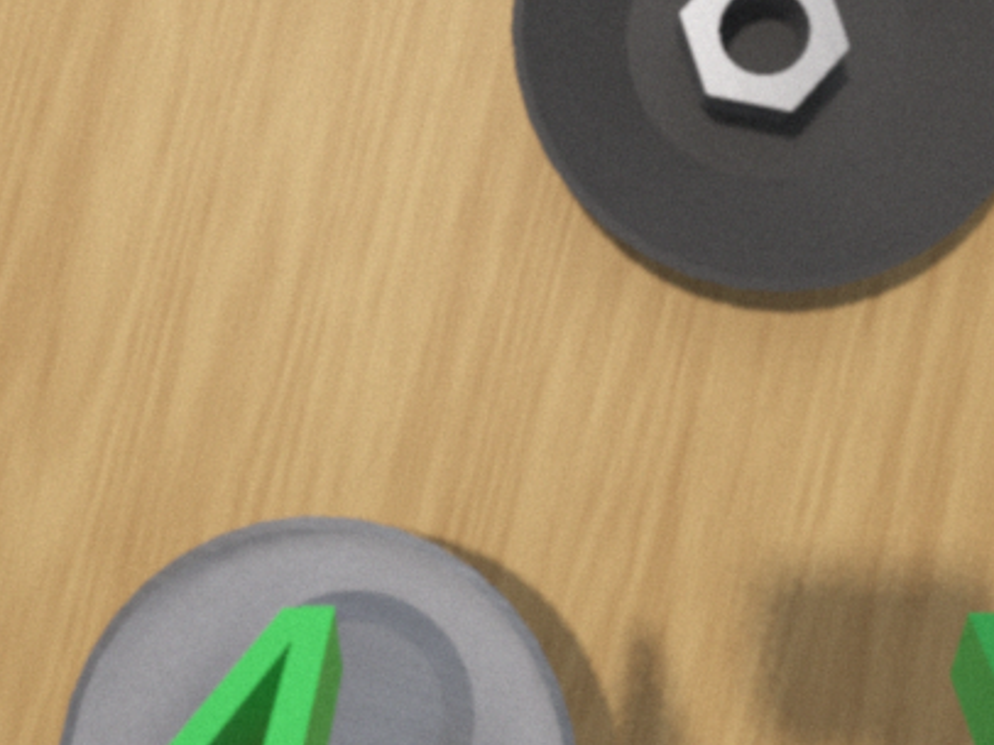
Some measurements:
Q1. how much to move the arm left or right and up or down so it lines up with the bowl seen at <405, 694>
(Unit: cm) Roughly is fine. Just the number. Use signs: + is left and up.
A1. [5, -17]

Q2. Relative to my gripper, is point <157, 447> on the left or the right?
A2. left

Q3. how to center the jaws on point <94, 731>? left or right, up or down, how much
(Unit: cm) Roughly is fine. Just the number. Use signs: + is left and up.
A3. [12, -15]

Q4. How far does the nut lie from the point of view of this shot? (Unit: cm) Roughly is fine. Just the number.
A4. 29

Q5. The bowl seen at <405, 694>: still ahead of the fingertips after they advance 20 cm in the direction they face?
A5. no

Q6. In this picture, the nut is left of the gripper or right?
A6. right

